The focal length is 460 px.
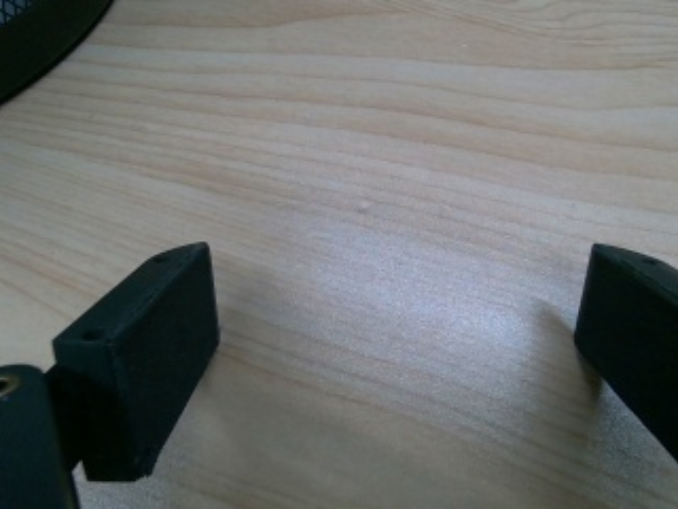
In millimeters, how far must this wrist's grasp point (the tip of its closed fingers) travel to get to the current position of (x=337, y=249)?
23

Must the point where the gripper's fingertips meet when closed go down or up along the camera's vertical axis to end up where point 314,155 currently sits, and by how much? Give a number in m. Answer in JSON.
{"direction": "up", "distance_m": 0.037}

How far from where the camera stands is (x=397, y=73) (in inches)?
6.22

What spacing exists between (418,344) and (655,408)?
2.08 inches

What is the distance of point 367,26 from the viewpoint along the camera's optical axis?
0.555ft

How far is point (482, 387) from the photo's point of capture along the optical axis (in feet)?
0.359

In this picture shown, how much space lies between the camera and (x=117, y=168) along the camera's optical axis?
5.67 inches

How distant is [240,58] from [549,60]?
109mm

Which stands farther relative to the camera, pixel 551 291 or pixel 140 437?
pixel 551 291

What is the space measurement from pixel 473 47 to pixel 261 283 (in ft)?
0.371

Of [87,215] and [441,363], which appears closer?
[441,363]

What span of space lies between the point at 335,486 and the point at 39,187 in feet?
0.398

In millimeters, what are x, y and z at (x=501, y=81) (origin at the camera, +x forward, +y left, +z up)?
(154, -55, 59)

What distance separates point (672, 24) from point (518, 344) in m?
0.143

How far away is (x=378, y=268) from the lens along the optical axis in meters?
0.125

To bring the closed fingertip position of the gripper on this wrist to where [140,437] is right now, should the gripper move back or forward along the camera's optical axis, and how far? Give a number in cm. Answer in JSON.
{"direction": "back", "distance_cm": 4.3}

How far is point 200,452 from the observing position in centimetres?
10.7

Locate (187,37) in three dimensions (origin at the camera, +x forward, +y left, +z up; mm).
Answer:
(170, 55, 79)

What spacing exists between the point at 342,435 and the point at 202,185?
0.270 feet

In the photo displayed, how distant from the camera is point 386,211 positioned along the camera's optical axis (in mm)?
133

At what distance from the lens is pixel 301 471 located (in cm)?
10.3

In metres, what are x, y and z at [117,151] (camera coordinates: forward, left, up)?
(0.147, 0.069, 0.032)

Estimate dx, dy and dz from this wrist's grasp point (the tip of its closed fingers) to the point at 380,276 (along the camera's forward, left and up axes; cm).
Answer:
(1.2, 0.3, 0.0)

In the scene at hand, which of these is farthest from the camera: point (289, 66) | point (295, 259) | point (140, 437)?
point (289, 66)

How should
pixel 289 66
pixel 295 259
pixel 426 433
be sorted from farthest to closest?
pixel 289 66 > pixel 295 259 > pixel 426 433

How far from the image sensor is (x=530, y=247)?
0.413 ft

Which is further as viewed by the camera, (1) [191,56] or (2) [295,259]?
(1) [191,56]
